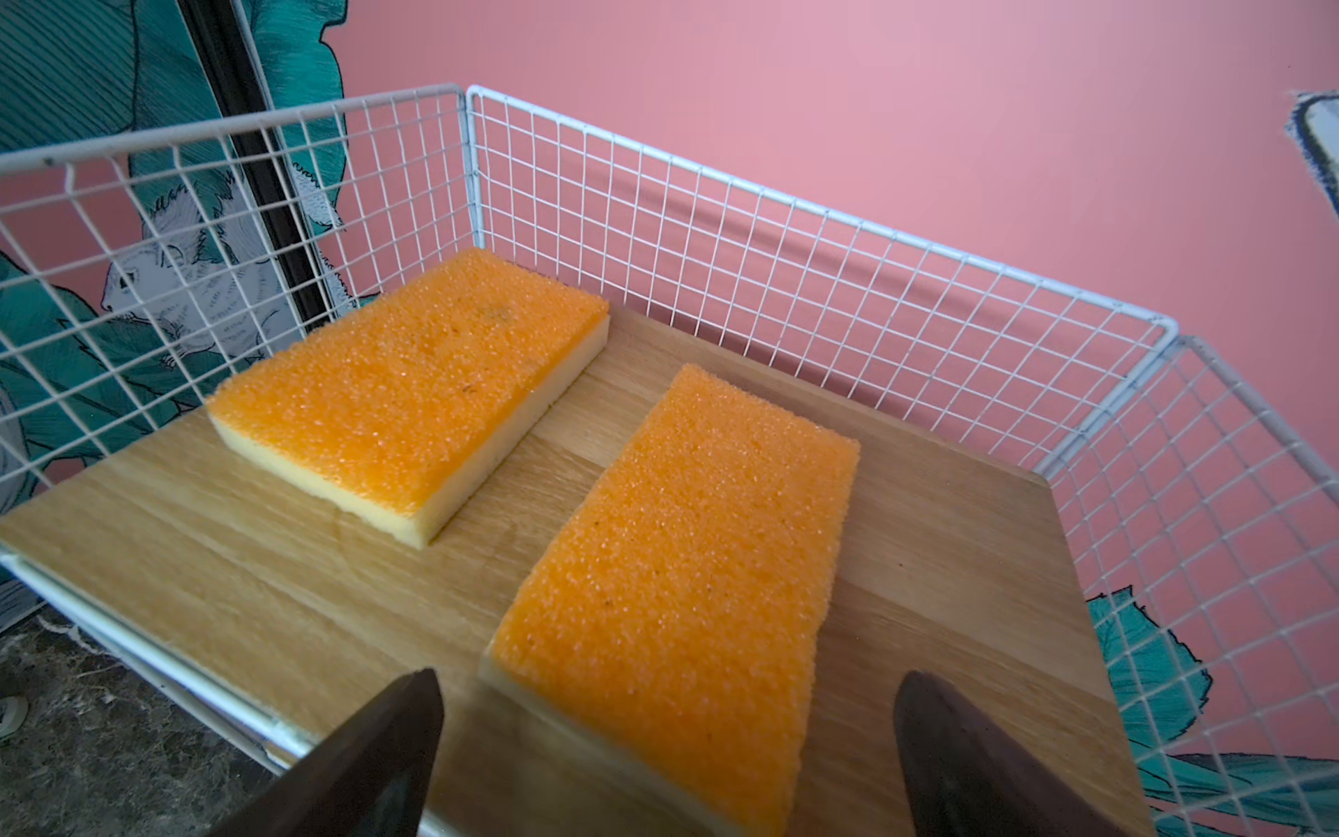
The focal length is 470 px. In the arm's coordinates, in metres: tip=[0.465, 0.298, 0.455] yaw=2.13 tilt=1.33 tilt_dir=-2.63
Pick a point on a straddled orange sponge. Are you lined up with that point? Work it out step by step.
Straddled orange sponge: pixel (388, 411)
Where the gripper would land, going straight down: (656, 707)
Error right in the picture ≈ -0.079 m
Error up in the picture ≈ 0.068 m
Picture right, in the arm's axes = (cos(yaw), sin(yaw)) = (cos(2.13), sin(2.13)) = (-0.531, 0.848)
Picture up, in the arm's axes = (-sin(yaw), cos(yaw)) = (-0.848, -0.531)
Move = error right × picture right + error up × picture up = -0.079 × (-0.531, 0.848) + 0.068 × (-0.848, -0.531) = (-0.016, -0.103) m
Target = tip + move = (0.465, 0.298) + (-0.016, -0.103) = (0.449, 0.195) m
Length of the move = √((-0.016)² + (-0.103)²) = 0.104 m
Lined up (within 0.02 m)? 0.104 ≥ 0.02, so no
